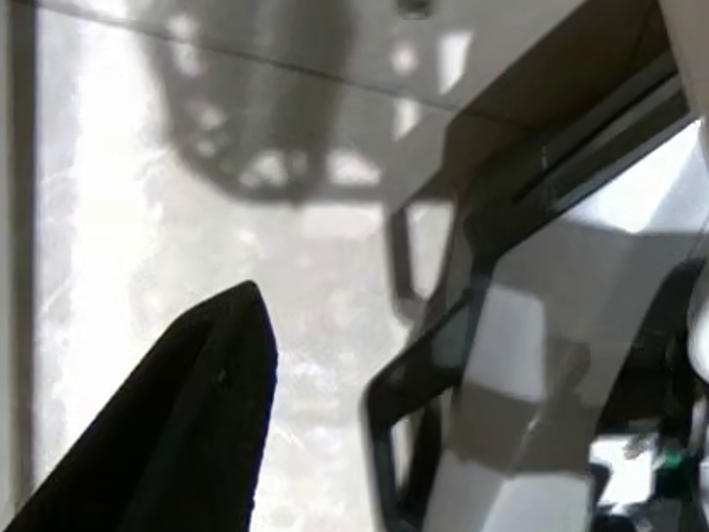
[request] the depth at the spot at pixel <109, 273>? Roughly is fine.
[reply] Close to 90 cm.
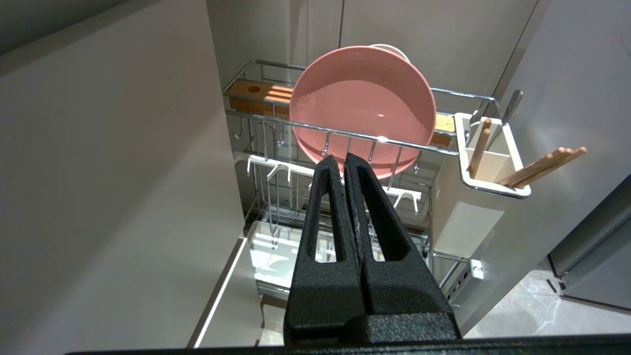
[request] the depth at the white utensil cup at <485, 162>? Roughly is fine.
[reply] Close to 42 cm.
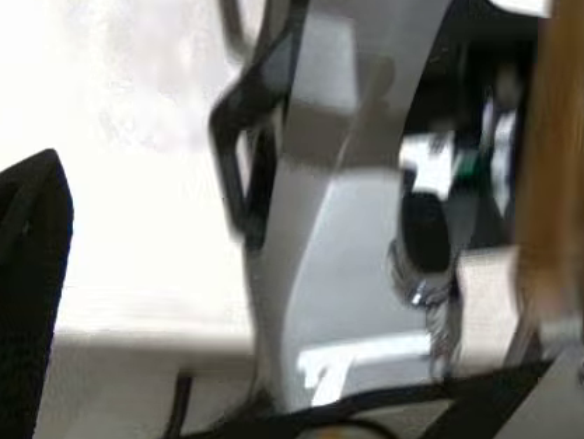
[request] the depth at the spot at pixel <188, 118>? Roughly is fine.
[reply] Close to 95 cm.
